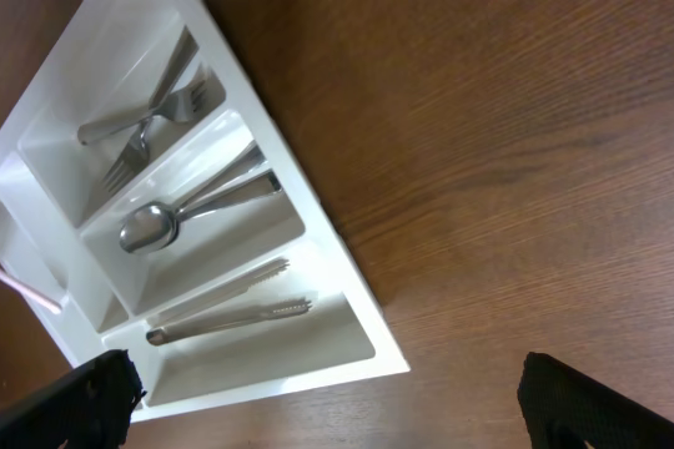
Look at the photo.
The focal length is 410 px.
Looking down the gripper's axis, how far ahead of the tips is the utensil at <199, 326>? Approximately 0.270 m.
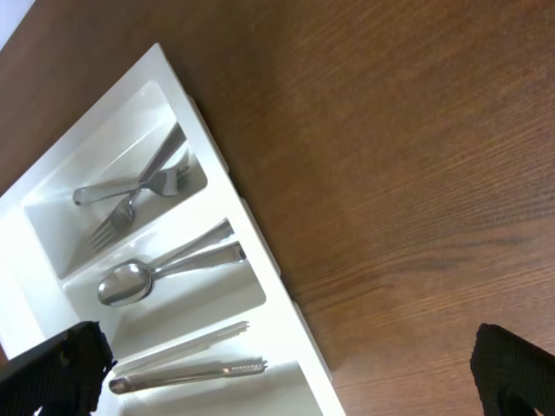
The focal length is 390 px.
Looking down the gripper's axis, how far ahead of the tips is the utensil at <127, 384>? Approximately 0.248 m.
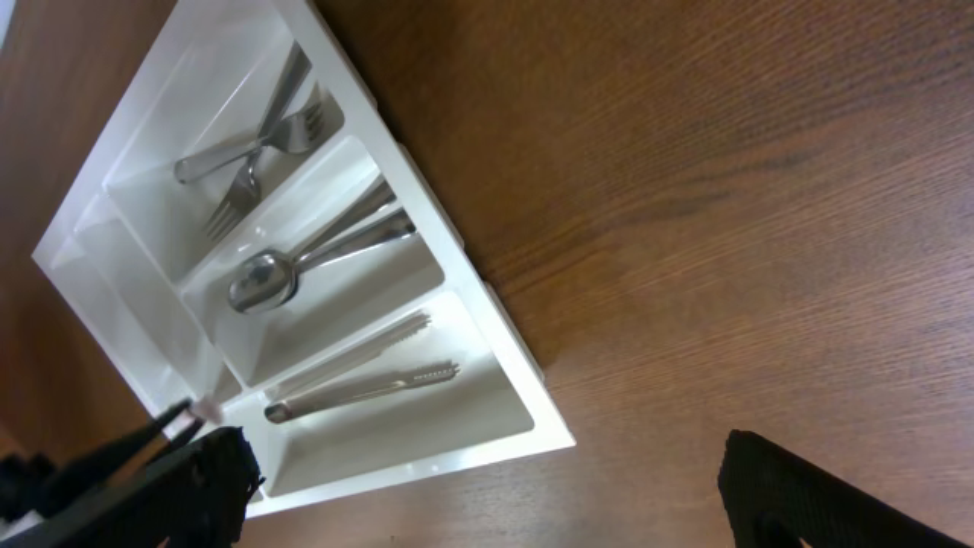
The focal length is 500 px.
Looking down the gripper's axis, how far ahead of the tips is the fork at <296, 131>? Approximately 0.266 m.
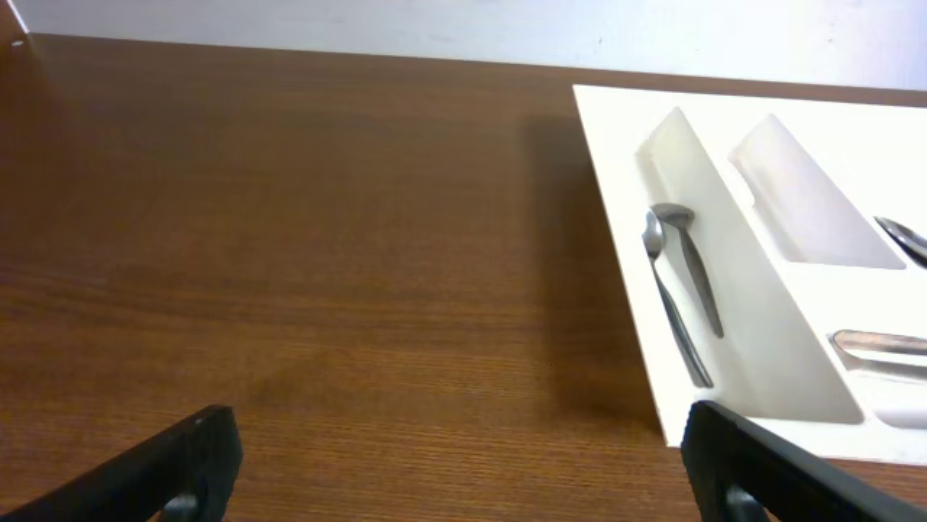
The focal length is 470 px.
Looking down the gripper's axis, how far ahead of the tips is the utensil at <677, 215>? Approximately 0.267 m.
